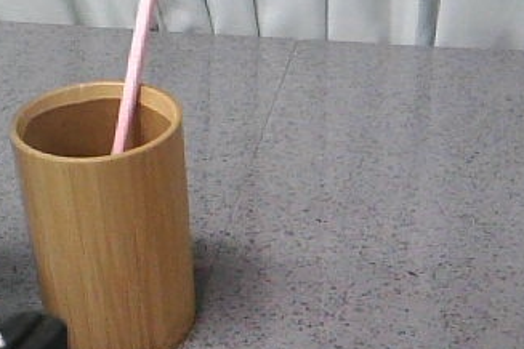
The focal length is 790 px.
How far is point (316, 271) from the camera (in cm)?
48.6
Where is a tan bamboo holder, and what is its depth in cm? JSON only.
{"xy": [106, 221], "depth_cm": 36.8}
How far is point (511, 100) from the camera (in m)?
0.689
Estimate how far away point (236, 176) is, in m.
0.580
